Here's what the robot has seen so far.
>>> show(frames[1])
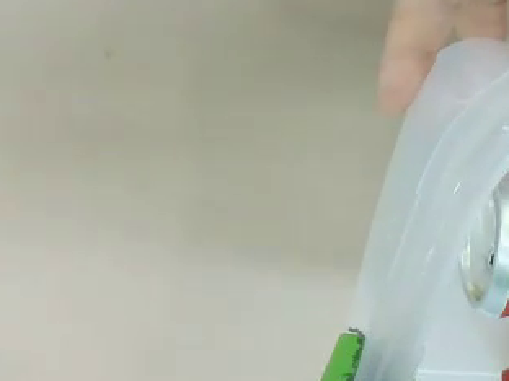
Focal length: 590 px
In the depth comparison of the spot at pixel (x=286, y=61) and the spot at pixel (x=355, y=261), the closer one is the spot at pixel (x=286, y=61).
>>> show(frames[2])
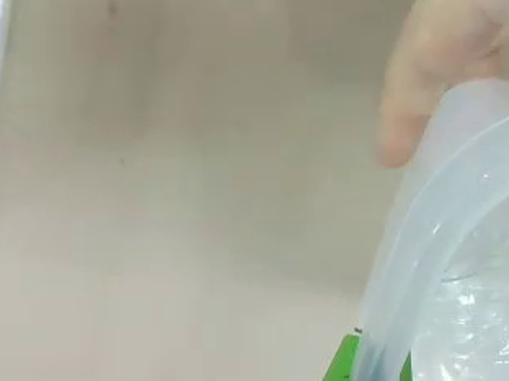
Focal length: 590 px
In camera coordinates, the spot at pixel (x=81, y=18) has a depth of 32 centimeters.
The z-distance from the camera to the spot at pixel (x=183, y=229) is 36 centimeters.
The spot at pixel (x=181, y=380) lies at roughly 42 centimeters from the camera.
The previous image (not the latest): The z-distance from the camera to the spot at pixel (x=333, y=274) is 39 centimeters.
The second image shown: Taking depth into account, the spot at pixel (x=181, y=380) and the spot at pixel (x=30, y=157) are 19 centimeters apart.
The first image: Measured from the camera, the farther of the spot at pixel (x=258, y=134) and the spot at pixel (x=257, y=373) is the spot at pixel (x=257, y=373).
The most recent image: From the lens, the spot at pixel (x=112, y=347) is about 41 centimeters away.
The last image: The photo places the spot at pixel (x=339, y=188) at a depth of 34 centimeters.
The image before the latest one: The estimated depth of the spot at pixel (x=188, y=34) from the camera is 33 centimeters.
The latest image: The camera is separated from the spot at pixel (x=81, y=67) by 33 centimeters.
